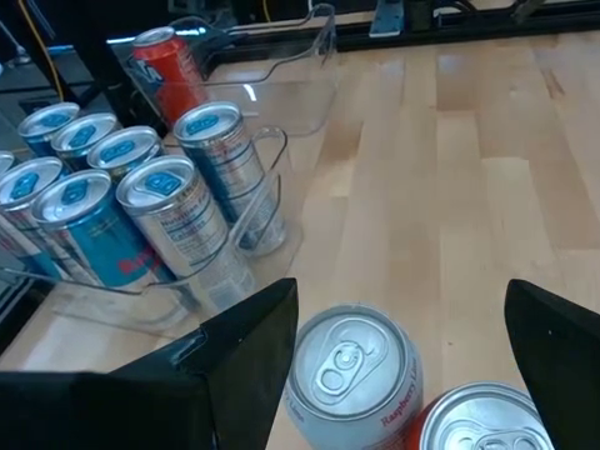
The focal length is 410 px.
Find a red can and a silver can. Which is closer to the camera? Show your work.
Red can: at (164, 58), depth ≈ 48.0 cm
Silver can: at (164, 195), depth ≈ 25.2 cm
Depths: 25.2 < 48.0
Closer to the camera: silver can
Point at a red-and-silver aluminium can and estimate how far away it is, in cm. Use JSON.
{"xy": [355, 379], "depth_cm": 17.0}
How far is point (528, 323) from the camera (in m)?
0.091
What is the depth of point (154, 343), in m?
0.336
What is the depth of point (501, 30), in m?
0.626
